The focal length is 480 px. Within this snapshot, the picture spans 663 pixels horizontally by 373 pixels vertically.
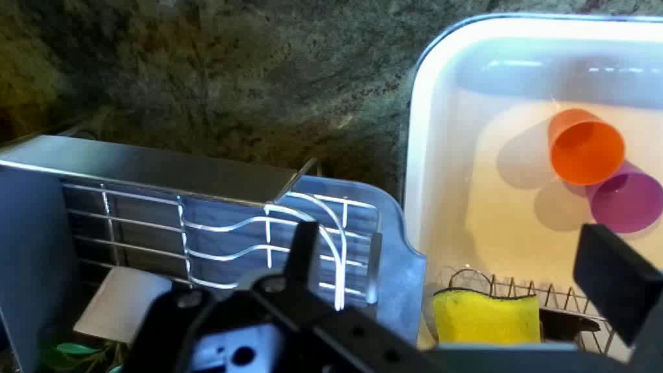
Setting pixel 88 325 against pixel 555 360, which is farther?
pixel 88 325

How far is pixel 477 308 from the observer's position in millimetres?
524

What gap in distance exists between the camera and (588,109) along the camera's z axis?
22.11 inches

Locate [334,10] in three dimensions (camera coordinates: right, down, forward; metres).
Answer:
(0.003, -0.146, 0.397)

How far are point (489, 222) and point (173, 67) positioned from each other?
0.445 meters

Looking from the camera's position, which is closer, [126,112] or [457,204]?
[126,112]

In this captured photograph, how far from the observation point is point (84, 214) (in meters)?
0.504

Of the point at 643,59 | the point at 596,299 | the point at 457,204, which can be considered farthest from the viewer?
the point at 457,204

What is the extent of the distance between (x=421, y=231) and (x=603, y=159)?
241 millimetres

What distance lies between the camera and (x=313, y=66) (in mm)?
421

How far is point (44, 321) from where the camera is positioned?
1.589 feet

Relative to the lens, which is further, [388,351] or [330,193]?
[330,193]

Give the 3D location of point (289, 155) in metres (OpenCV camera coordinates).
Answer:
(-0.040, -0.030, 0.464)

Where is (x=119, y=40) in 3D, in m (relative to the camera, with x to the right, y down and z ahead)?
(-0.201, -0.139, 0.468)

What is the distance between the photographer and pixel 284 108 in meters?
0.445

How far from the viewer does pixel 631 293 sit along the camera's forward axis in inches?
4.87

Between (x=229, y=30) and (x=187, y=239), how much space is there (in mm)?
206

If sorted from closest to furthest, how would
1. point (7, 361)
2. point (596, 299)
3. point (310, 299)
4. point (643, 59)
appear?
point (310, 299), point (596, 299), point (7, 361), point (643, 59)

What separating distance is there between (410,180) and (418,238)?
55mm

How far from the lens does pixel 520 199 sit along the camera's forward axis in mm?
629

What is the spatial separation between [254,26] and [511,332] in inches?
16.55

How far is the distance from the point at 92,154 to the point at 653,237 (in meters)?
0.662

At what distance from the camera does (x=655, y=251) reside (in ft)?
2.003
